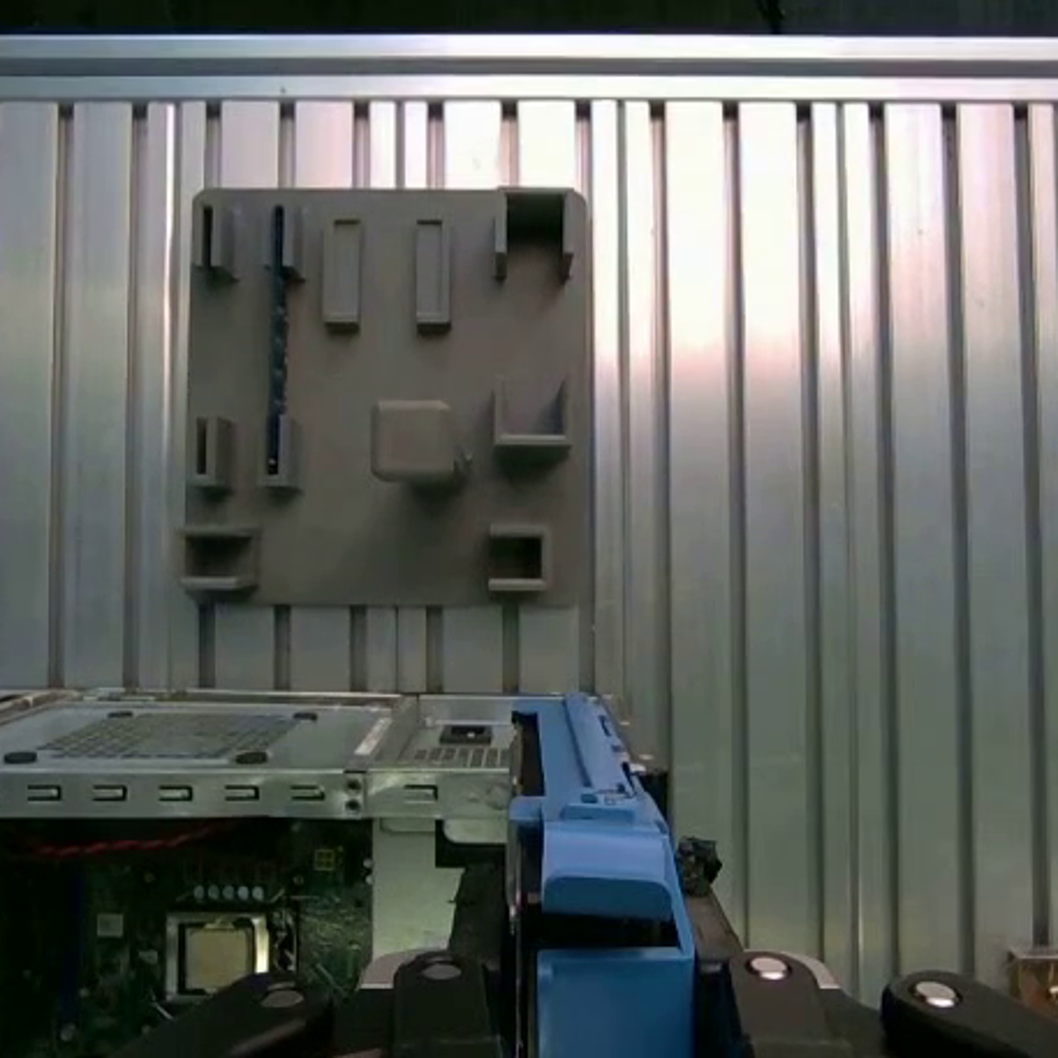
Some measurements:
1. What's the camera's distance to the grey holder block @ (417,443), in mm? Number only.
335
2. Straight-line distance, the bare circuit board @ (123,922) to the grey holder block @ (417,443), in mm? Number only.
303
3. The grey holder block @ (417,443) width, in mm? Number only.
31
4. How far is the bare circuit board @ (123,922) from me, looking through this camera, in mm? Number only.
452
